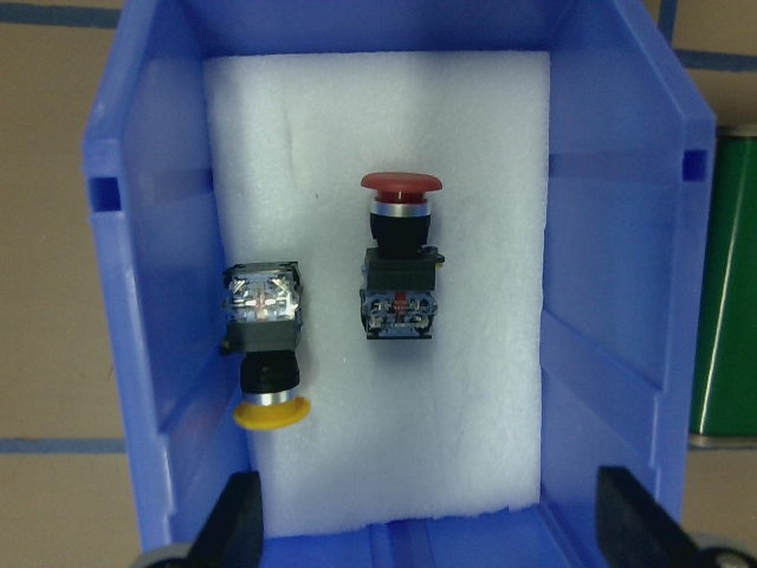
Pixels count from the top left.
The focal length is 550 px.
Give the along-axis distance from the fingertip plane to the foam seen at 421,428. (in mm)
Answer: 137 mm
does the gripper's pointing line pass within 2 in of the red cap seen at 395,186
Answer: no
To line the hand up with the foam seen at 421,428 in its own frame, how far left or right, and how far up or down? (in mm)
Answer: right: 9 mm; down: 36 mm
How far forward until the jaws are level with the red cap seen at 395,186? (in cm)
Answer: 9.5 cm
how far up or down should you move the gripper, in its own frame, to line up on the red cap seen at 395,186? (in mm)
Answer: up: 93 mm
